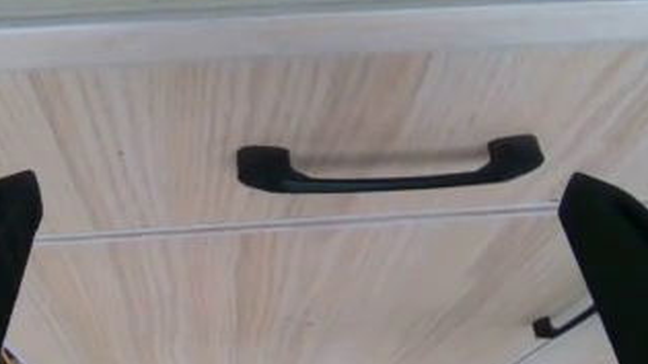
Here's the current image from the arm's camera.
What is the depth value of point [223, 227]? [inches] 12.2
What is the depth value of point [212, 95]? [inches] 8.8
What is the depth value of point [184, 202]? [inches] 11.3
